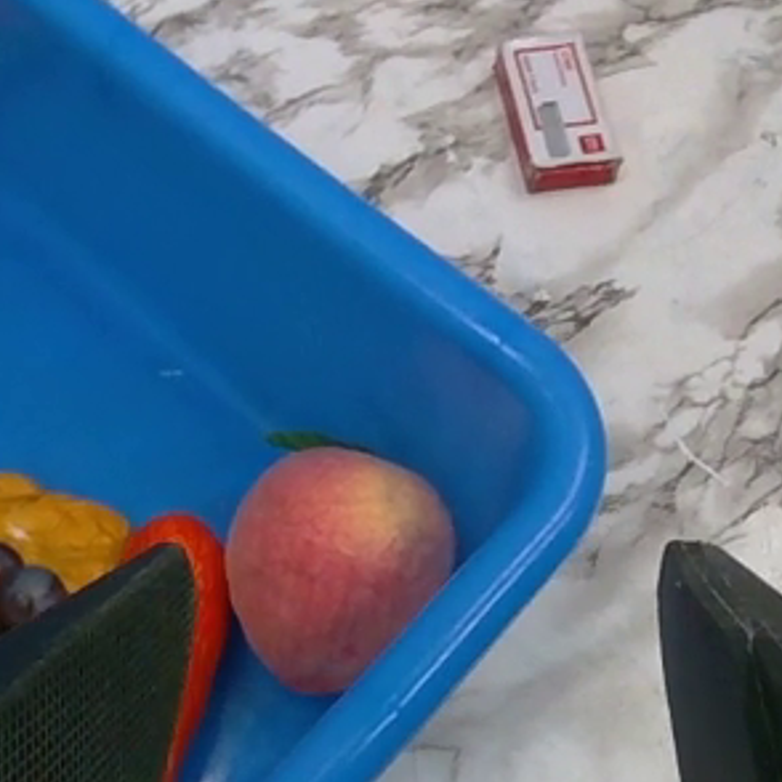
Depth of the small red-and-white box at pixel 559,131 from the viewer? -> The depth is 18.7 inches.
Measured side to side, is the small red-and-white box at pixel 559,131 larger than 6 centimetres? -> Nope.
